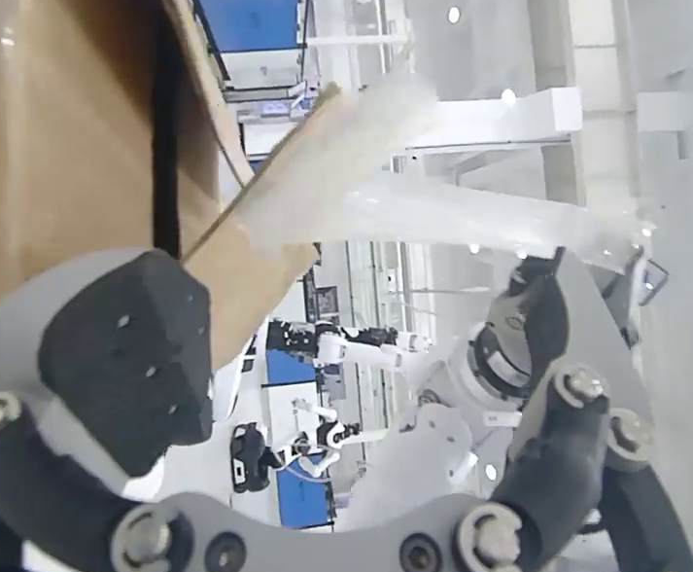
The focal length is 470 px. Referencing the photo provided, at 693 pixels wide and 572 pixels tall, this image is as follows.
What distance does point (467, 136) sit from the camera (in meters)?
7.27

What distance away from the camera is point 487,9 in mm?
7311

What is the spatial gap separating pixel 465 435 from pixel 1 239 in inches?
14.97

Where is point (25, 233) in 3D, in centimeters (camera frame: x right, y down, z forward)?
(-7.7, -1.2, 10.5)

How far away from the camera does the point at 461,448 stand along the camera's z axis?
0.41 m

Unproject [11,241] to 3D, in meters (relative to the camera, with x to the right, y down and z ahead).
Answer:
(-0.077, -0.010, 0.101)

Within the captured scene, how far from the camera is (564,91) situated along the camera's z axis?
6782 millimetres

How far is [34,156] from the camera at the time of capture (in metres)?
0.11

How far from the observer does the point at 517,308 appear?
33.7cm

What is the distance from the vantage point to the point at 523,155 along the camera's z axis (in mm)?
8017

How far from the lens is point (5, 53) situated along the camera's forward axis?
10.1 cm
